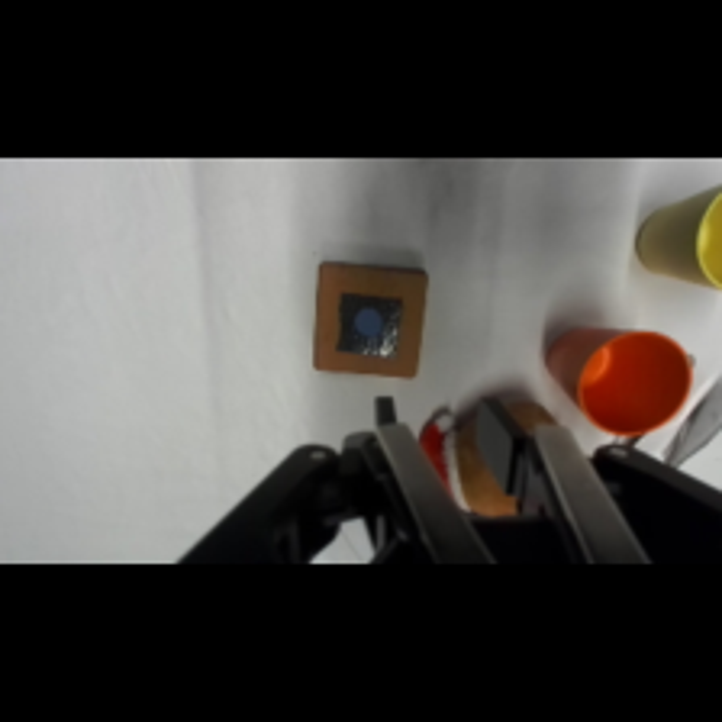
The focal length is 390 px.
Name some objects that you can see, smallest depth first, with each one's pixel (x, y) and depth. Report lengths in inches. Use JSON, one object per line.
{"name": "yellow cup", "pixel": [684, 240], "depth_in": 10.6}
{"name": "brown square block", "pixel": [349, 304], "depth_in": 12.3}
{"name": "orange cup", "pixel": [630, 385], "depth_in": 12.9}
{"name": "brown and red object", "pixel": [452, 446], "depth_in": 13.4}

